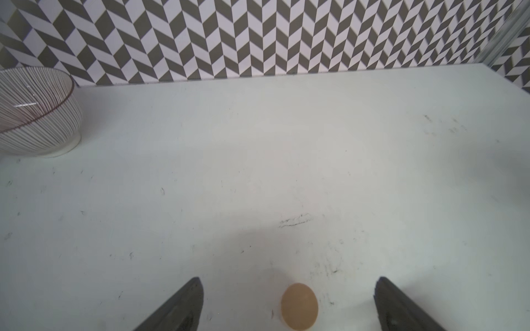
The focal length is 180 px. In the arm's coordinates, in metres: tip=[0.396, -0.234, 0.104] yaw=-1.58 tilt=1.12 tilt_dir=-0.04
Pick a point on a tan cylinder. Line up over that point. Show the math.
Tan cylinder: pixel (299, 305)
Going straight down, the gripper lands at: (279, 303)
Gap right in the image ≈ 0.015 m
Gap up in the image ≈ -0.001 m
Image right, in the arm's axes = (cos(yaw), sin(yaw)) = (cos(-1.58), sin(-1.58)) = (-0.009, -1.000)
Image up, in the arm's axes = (-sin(yaw), cos(yaw)) = (1.000, -0.009)
Move = gap right × image right + gap up × image up = 0.015 × (-0.009, -1.000) + (-0.001) × (1.000, -0.009) = (-0.001, -0.015) m
Goal = tip + move = (0.396, -0.234) + (-0.001, -0.015) = (0.395, -0.249) m
Length of the move = √((-0.001)² + (-0.015)²) = 0.015 m
Lined up to begin with (within 0.02 m)? 0.015 < 0.02, so yes
